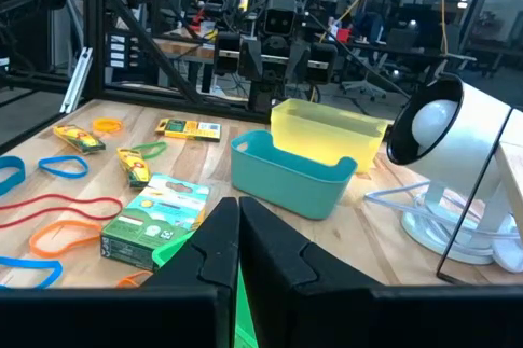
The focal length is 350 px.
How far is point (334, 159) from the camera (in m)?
0.584
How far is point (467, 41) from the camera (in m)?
3.576
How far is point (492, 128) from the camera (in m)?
0.326
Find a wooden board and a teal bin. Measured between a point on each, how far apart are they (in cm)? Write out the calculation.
Wooden board: pixel (360, 234), depth ≈ 41.3 cm
Teal bin: pixel (301, 184), depth ≈ 41.4 cm
Difference in the image plane ≈ 9.2 cm
Depth difference = 41.4 - 41.3 = 0.1 cm
Distance = √(difference in the image plane² + depth difference²) = √(9.2² + 0.1²) = 9.2 cm
